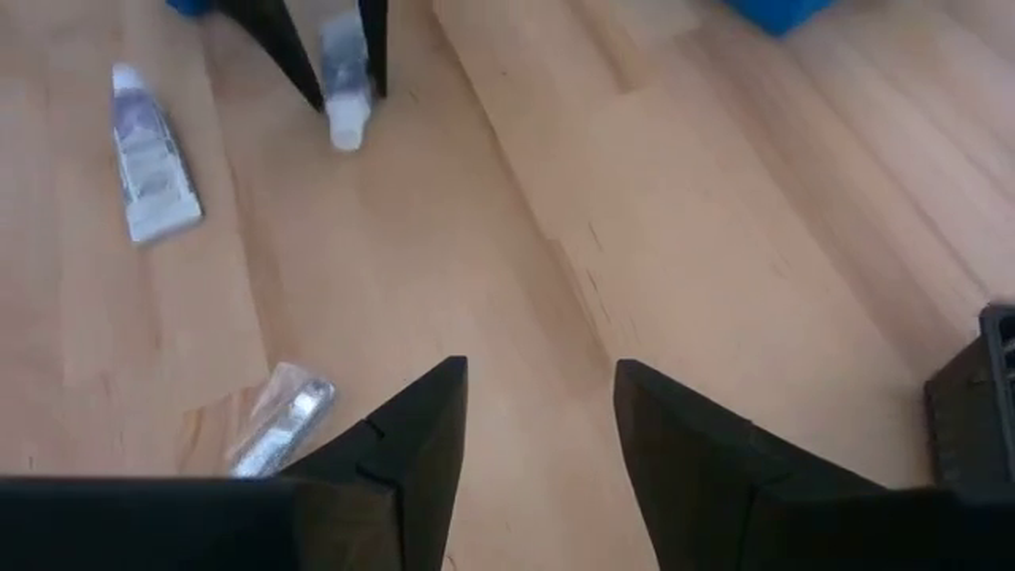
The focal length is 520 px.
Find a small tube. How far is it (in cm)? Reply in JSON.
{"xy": [160, 197], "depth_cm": 25.9}
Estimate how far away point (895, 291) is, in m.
0.219
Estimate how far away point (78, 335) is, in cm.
24.0
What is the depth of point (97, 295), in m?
0.248
